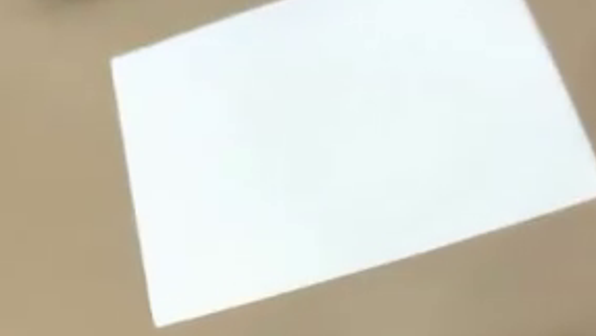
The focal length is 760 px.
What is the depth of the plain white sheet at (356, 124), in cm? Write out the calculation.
Real span ≈ 26.2 cm
Edges: (132, 195), (553, 62)
Span in the image = √((553 − 132)² + (195 − 62)²) = 442 px
Depth = focal length × real span ÷ span in the image = 760 × 26.2 ÷ 442 = 45.0 cm
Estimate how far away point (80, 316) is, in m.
0.450
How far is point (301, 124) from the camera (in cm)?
44.1
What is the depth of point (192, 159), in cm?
45.9
